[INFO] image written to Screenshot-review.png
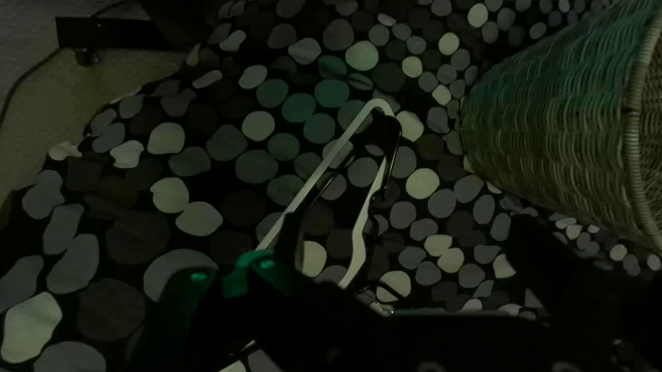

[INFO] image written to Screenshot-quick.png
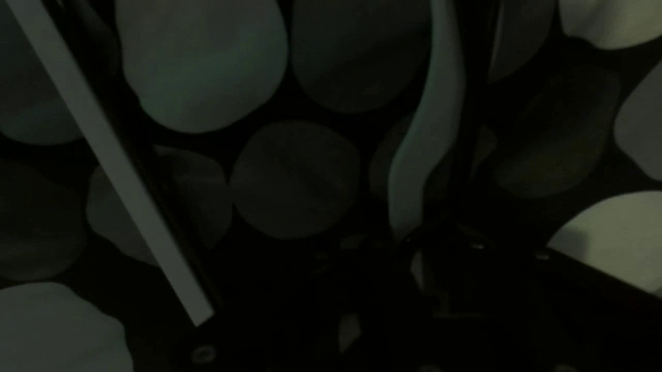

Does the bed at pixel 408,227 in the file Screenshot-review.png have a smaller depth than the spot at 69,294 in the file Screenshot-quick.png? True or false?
False.
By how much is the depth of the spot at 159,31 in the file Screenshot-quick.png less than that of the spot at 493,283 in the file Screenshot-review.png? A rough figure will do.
0.47 metres.
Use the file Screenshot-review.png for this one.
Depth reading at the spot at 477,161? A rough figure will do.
0.53 metres.
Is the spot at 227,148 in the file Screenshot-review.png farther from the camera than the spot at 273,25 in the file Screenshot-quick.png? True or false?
True.
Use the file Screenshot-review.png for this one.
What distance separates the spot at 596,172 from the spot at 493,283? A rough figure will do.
0.32 metres.
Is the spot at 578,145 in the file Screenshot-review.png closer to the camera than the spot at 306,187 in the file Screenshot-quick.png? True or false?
False.
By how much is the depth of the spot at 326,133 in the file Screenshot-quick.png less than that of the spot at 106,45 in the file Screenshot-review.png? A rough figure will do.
0.96 metres.
